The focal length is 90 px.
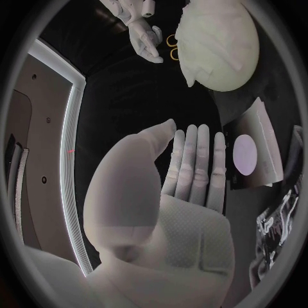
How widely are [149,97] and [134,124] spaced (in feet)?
0.736

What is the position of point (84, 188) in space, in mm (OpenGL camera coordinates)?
(-884, -335, -861)

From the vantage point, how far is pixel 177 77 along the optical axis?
62.1cm

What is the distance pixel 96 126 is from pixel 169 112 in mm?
788

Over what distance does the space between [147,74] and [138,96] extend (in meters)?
0.205

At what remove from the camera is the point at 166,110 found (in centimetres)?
63.9

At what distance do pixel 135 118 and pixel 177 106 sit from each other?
34.8 cm

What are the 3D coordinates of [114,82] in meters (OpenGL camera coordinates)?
(-0.457, 0.660, -0.805)

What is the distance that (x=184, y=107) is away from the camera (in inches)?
23.84

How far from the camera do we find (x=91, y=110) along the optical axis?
2.947ft

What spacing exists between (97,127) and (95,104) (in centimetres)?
28.8

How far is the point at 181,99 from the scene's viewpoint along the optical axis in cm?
60.8

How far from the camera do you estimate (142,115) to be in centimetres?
69.2

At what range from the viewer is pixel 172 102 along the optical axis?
0.629 metres

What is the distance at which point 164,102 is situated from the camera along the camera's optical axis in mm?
645

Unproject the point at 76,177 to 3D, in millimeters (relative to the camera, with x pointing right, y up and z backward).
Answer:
(-1084, -249, -916)

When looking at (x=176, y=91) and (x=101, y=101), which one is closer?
(x=176, y=91)

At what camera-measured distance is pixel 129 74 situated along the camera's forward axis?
2.478ft

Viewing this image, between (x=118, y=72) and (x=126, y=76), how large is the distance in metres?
0.163
